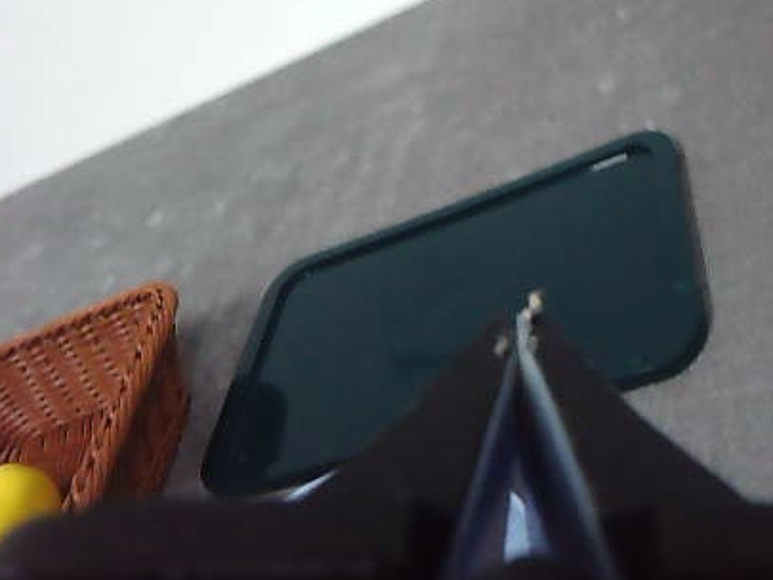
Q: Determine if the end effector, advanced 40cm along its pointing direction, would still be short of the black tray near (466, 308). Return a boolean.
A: false
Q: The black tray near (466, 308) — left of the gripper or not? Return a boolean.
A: true
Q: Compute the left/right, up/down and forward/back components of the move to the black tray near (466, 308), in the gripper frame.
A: left 2.6cm, down 15.2cm and forward 27.7cm
